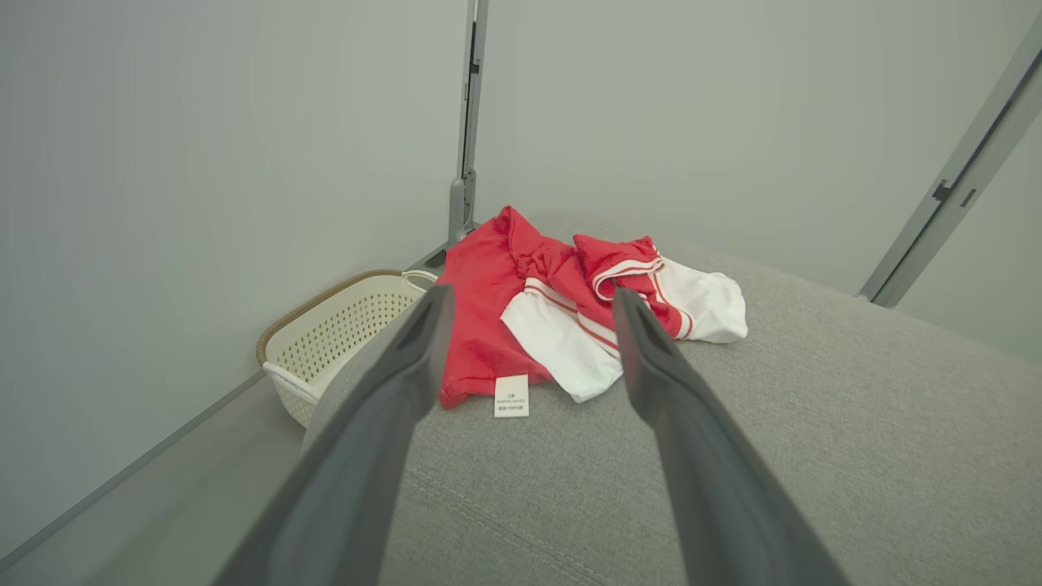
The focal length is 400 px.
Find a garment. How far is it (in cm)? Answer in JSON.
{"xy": [533, 283], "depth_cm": 39.3}
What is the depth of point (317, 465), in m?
0.060
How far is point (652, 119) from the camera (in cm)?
84.8
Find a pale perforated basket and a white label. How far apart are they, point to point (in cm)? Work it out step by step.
Pale perforated basket: pixel (313, 340), depth ≈ 67.2 cm
White label: pixel (511, 385), depth ≈ 30.9 cm
Difference across the image ≈ 34.7 cm
Depth difference = 67.2 - 30.9 = 36.3 cm
Total distance = √(difference across the image² + depth difference²) = √(34.7² + 36.3²) = 50.2 cm
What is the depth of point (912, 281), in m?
0.769
